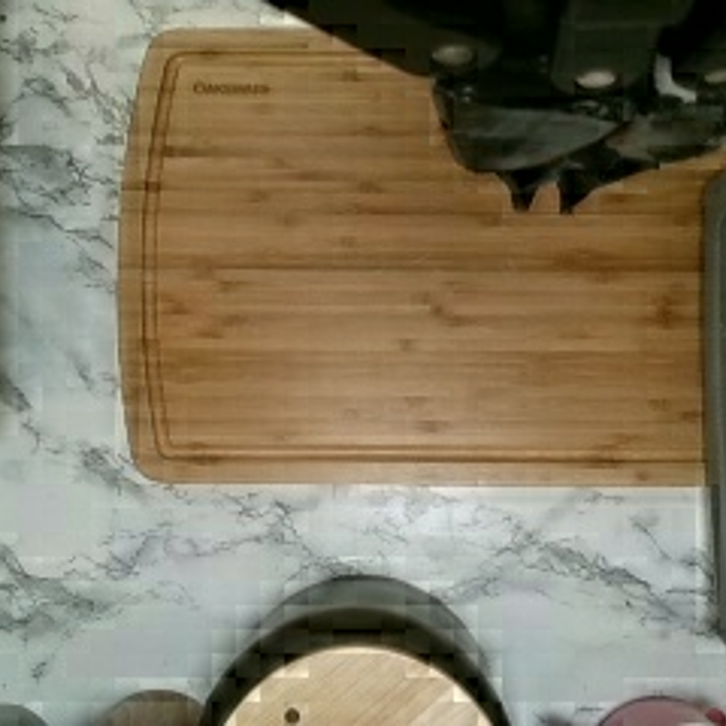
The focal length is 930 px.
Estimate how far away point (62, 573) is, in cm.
59.5
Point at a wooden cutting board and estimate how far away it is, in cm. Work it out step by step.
Position in the image: (409, 258)
Endpoints: (119, 254), (700, 259)
Span in the image = √((700 − 119)² + (259 − 254)²) = 581 px
Actual span ≈ 37.0 cm
Distance = focal length × actual span ÷ span in the image = 930 × 37.0 ÷ 581 = 59.2 cm
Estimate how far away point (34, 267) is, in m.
0.615
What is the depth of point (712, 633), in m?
0.583
